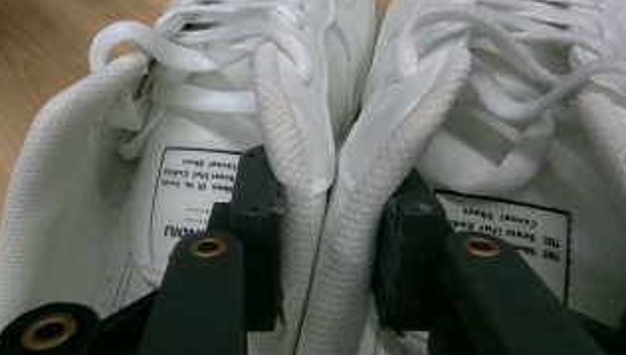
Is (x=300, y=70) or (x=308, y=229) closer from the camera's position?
(x=308, y=229)

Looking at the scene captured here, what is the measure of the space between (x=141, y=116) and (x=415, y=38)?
0.086 m

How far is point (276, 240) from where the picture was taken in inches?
3.12

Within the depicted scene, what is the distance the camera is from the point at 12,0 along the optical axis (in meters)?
0.284

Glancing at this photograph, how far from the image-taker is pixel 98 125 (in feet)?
0.357

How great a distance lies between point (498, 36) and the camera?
0.116 meters

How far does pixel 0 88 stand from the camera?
0.249 metres

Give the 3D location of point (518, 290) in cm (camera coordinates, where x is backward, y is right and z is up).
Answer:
(-6.4, 2.9, -1.6)

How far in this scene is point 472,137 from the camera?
12.3 cm

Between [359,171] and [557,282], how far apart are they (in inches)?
2.14

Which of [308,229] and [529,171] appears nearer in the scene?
[308,229]

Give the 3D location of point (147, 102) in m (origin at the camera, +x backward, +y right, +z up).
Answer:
(-0.134, -0.053, 0.024)

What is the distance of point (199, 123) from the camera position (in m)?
0.131

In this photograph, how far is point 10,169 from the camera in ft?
0.726

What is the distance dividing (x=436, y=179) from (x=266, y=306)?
0.226 feet

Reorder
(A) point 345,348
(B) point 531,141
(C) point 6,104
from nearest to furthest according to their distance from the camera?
(A) point 345,348 < (B) point 531,141 < (C) point 6,104

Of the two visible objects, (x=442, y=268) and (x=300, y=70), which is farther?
(x=300, y=70)

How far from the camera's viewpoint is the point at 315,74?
0.409ft

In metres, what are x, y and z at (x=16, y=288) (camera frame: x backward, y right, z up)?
(-0.089, -0.064, -0.024)

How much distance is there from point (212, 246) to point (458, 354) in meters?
0.042

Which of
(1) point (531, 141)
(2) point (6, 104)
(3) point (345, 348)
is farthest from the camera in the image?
(2) point (6, 104)

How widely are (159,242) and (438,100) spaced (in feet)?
0.283

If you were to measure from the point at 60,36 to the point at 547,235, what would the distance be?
0.287 meters
